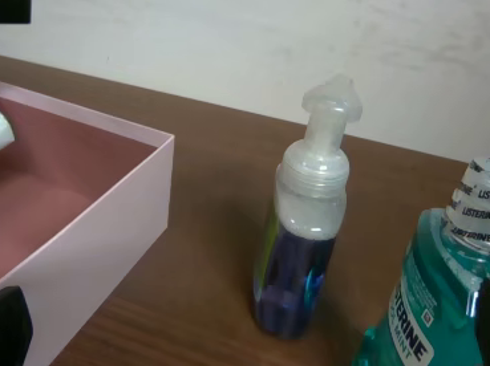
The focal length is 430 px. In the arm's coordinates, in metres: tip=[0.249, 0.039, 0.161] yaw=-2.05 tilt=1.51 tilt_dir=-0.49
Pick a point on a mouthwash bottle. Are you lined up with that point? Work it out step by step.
Mouthwash bottle: pixel (453, 312)
Spot straight below the gripper: below the picture
Error right in the picture ≈ 0.098 m
Error up in the picture ≈ 0.058 m
Picture right, in the arm's axes = (cos(yaw), sin(yaw)) = (cos(-2.05), sin(-2.05)) = (-0.461, -0.887)
Picture up, in the arm's axes = (-sin(yaw), cos(yaw)) = (0.887, -0.461)
Move = error right × picture right + error up × picture up = 0.098 × (-0.461, -0.887) + 0.058 × (0.887, -0.461) = (0.006, -0.114) m
New position = tip + move = (0.249, 0.039) + (0.006, -0.114) = (0.255, -0.075) m
Distance to move = √(0.006² + (-0.114)²) = 0.114 m
Lined up (within 0.02 m)? 0.114 ≥ 0.02, so no
